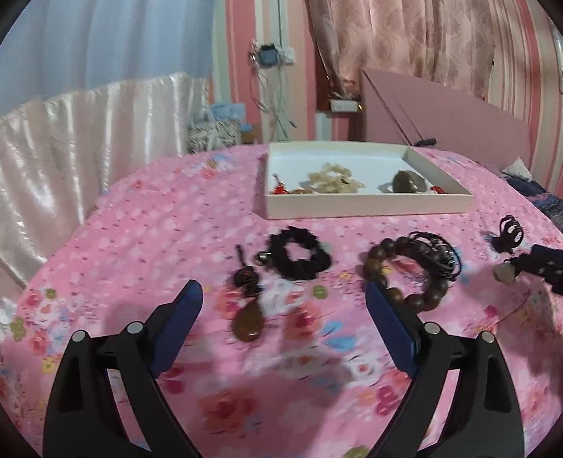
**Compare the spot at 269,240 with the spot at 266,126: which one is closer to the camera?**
the spot at 269,240

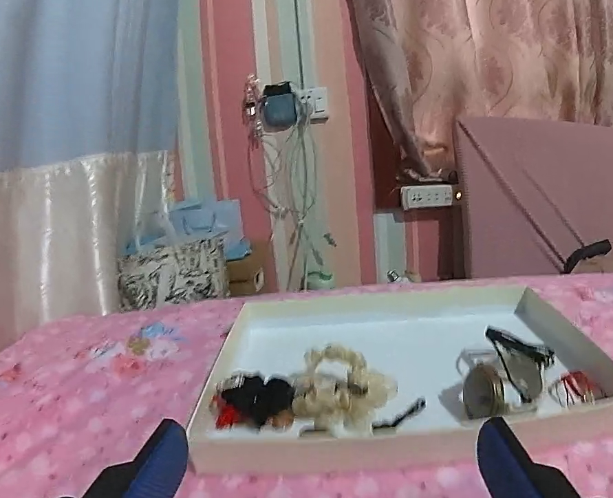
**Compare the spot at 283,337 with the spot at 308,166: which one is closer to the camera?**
the spot at 283,337

